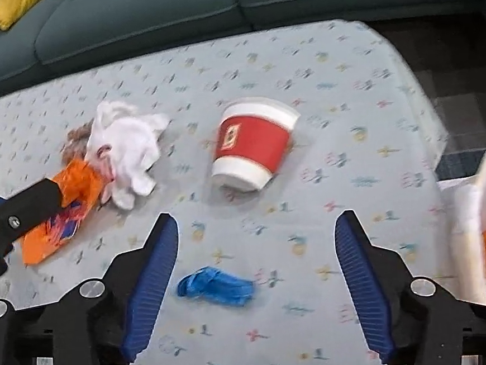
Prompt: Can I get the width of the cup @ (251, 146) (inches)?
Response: Close to 2.8 in.

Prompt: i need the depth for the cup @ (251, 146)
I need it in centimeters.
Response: Roughly 33.0 cm.

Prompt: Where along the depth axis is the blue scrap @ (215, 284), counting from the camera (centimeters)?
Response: 27.4 cm from the camera.

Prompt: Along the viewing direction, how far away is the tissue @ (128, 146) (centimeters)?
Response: Around 36.7 cm.

